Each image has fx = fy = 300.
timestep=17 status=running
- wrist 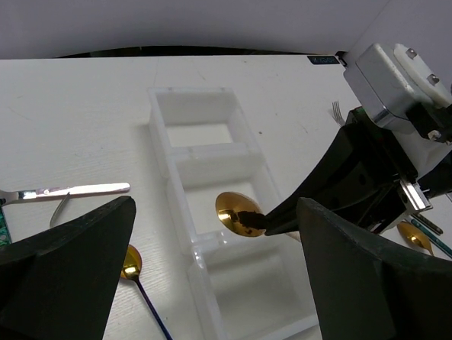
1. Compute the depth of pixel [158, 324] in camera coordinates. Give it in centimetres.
35.0
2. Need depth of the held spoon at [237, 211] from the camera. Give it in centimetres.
22.6
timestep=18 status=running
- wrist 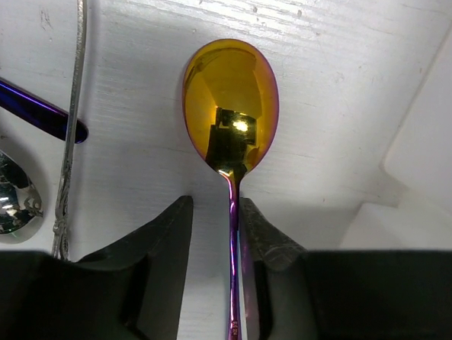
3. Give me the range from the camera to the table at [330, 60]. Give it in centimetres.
13.2
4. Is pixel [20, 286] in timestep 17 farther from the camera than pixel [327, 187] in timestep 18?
no
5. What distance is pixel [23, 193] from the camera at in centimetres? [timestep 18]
13.4
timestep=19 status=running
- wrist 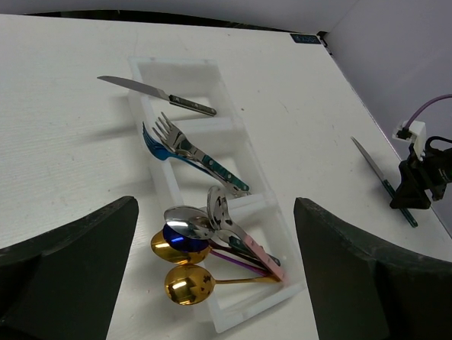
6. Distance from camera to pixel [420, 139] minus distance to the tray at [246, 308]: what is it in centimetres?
22.4
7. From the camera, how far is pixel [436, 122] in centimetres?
71.4
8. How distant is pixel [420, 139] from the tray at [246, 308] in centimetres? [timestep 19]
45.1
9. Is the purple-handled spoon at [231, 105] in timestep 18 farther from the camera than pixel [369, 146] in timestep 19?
no
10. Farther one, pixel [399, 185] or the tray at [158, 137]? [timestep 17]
tray at [158, 137]
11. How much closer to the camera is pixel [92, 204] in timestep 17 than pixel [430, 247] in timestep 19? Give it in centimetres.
22.6
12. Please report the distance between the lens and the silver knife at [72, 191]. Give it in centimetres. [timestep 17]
39.5
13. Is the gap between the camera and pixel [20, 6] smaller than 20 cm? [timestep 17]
no
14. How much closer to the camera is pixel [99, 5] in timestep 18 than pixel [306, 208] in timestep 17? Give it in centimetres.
2.4
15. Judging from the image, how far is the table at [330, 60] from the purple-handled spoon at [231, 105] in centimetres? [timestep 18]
5.1
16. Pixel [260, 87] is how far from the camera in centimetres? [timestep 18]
12.1
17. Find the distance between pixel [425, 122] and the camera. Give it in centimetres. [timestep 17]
14.4
